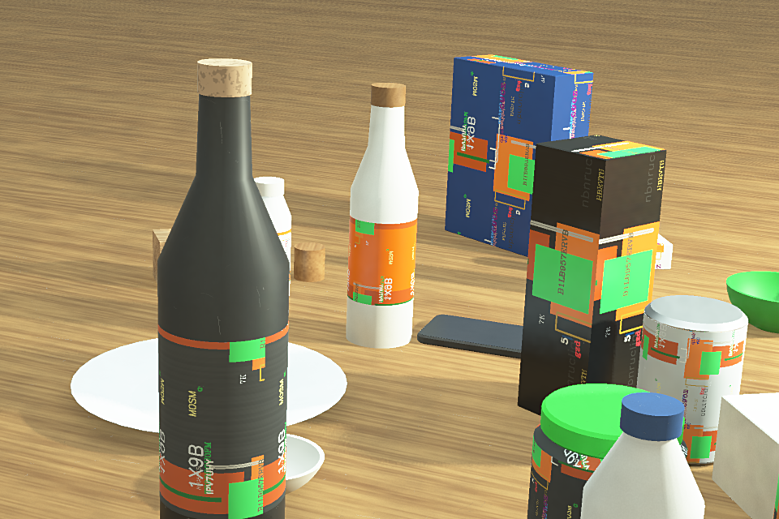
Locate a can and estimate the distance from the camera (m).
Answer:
(693,362), 0.928 m

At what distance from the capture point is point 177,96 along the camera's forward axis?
7.989 ft

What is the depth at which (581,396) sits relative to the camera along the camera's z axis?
2.504 ft

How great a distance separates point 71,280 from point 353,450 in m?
0.484

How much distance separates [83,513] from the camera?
0.848 meters

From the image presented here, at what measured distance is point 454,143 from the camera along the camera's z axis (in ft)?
5.041

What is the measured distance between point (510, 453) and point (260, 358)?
0.940 ft

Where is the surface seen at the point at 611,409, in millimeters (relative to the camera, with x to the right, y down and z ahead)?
(126, 86, 746)

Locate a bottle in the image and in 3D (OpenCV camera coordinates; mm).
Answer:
(223,324), at (-92, 36, 729)

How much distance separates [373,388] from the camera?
1.078m

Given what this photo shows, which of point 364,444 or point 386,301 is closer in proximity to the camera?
point 364,444

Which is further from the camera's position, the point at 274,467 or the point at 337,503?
the point at 337,503

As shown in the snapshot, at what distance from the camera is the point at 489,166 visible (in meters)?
1.498

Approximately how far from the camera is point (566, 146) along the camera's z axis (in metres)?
0.984

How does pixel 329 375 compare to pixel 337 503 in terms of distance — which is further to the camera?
pixel 329 375

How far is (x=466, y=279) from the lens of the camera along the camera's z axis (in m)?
1.383

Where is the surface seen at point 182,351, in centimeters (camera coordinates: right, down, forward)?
(-11.7, 5.2, 73.9)

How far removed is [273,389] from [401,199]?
0.406m

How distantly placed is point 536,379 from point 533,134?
18.54 inches
